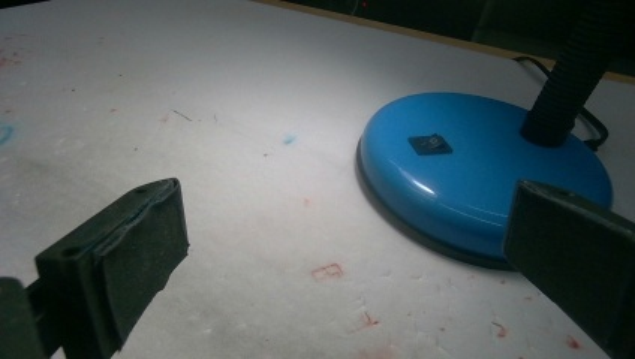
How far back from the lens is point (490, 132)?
19.9 centimeters.

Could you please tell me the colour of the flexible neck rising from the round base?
Black

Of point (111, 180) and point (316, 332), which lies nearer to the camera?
Point (316, 332).

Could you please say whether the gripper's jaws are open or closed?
Open

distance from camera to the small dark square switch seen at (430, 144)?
18.4 centimeters.

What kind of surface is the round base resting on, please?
A white, marked tabletop

